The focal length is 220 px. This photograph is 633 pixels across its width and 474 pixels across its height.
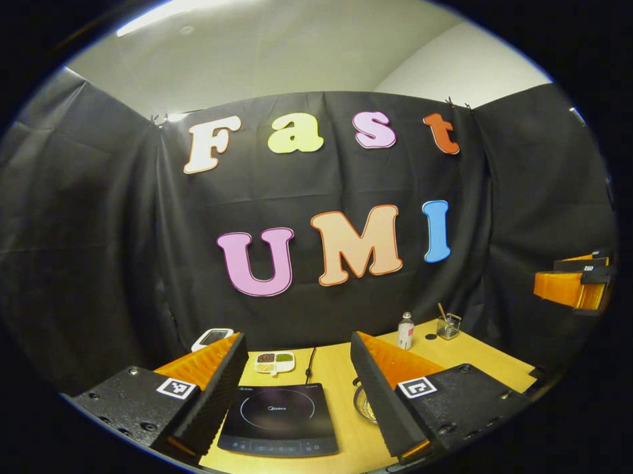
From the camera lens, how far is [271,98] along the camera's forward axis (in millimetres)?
777

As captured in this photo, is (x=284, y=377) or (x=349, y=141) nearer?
(x=284, y=377)

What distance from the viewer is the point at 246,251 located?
75.5cm

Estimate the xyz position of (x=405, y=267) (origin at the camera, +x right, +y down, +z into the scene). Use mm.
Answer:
(364, 137, 810)

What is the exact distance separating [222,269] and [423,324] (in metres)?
0.903

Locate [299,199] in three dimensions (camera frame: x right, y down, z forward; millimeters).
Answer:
(-62, -156, 768)

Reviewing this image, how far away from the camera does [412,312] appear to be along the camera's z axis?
2.697ft

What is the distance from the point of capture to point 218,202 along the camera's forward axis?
75.7cm

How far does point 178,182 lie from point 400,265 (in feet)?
3.291

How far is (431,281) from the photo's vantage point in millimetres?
834

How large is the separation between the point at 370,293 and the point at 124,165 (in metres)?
1.177

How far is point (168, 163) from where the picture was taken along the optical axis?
0.740 m

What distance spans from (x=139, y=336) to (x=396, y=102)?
1616 mm

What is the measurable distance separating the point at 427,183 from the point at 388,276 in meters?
0.472

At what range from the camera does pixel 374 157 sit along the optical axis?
2.596ft

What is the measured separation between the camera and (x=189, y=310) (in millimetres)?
744

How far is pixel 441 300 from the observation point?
0.811 m

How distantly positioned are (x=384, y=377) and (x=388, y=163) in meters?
0.871

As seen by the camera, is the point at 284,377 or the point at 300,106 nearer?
the point at 284,377

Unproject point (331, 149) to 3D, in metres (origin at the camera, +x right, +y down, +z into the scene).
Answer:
(0.063, -0.389, 0.779)
